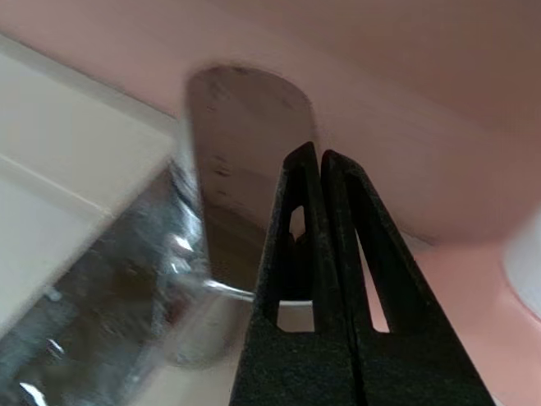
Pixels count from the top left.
Input: What's the camera's distance to pixel [131, 107]? Round it.
Output: 26cm.
Input: depth check: pixel [500, 294] vs pixel [113, 37], which is farther
Output: Pixel [113, 37].
Input: what is distance of pixel [92, 159] to the camera
Round it.
Output: 29cm.
Input: What depth does the camera see pixel [498, 123] at? Round it.
Output: 19cm.
Input: Give an estimate of the distance between pixel [483, 274] and pixel [92, 159]. Round it.
Output: 22cm.
Input: Answer this for the image: pixel [16, 179] closer to the camera than pixel [483, 274]?
Output: No.
